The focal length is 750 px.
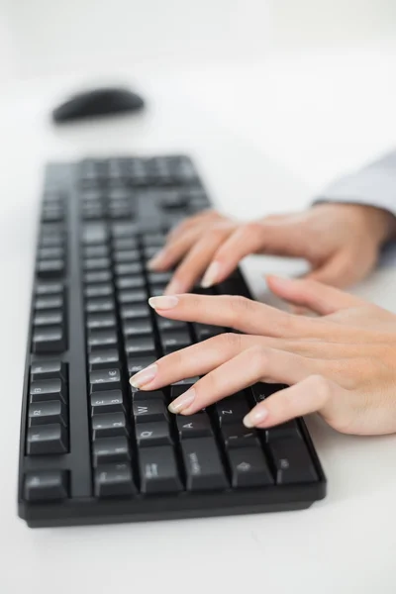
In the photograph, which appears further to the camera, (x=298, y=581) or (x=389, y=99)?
(x=389, y=99)

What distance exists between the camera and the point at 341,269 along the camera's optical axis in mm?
611

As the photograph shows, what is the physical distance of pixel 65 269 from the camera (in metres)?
0.59

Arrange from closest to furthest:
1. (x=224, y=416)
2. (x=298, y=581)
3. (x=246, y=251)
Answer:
(x=298, y=581) → (x=224, y=416) → (x=246, y=251)

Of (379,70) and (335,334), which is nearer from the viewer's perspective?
(335,334)

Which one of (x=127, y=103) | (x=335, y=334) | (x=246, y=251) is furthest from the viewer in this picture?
(x=127, y=103)

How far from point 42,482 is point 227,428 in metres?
0.10

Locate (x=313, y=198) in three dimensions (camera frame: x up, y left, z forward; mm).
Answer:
(100, -117, 755)

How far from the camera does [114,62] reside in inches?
61.3

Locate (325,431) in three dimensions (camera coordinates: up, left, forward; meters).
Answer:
(-0.08, -0.07, 0.43)

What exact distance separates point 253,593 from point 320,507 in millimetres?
65

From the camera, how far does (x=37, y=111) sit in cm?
105

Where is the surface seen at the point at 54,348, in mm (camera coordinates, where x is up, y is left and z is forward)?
(-34, 92, 481)

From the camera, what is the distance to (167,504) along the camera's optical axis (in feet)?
1.20

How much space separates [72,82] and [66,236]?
0.62 m

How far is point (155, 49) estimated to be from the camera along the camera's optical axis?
1.54 meters

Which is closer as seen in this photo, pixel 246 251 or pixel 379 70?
pixel 246 251

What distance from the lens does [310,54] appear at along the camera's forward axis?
1302 mm

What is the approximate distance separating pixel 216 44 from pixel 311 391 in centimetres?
131

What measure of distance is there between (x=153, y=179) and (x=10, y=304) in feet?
0.82

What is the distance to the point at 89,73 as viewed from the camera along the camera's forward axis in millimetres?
1535

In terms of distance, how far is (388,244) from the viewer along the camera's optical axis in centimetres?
67

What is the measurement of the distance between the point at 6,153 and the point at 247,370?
60 centimetres
